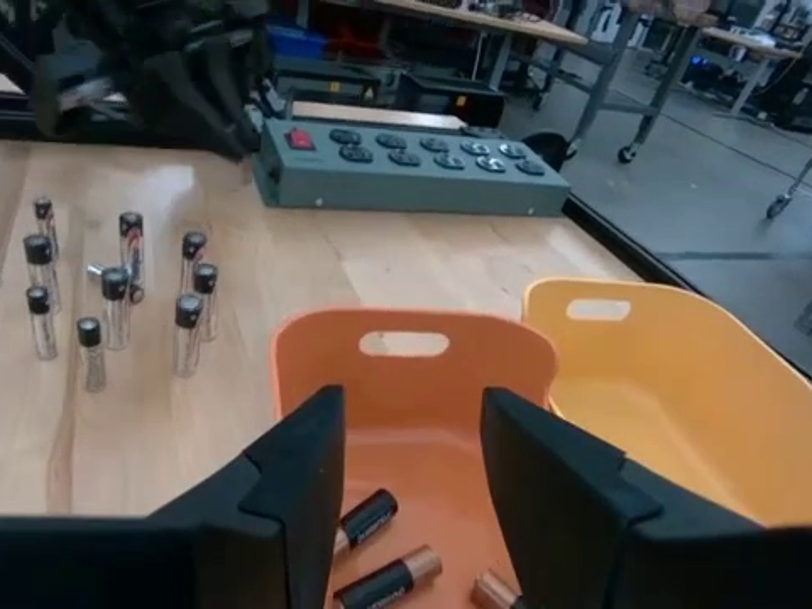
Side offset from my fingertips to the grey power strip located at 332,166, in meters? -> 0.04 m left
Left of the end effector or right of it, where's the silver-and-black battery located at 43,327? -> left
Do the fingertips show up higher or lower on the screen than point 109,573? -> higher
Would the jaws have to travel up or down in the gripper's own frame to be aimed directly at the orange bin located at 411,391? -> down
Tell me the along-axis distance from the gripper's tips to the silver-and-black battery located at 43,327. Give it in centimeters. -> 17 cm
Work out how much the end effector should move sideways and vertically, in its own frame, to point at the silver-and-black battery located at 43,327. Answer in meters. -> 0.18 m left, 0.06 m down
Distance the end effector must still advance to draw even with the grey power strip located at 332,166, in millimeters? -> 409 mm
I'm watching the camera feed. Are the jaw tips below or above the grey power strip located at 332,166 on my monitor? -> below
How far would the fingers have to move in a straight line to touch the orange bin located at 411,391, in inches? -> 7 in
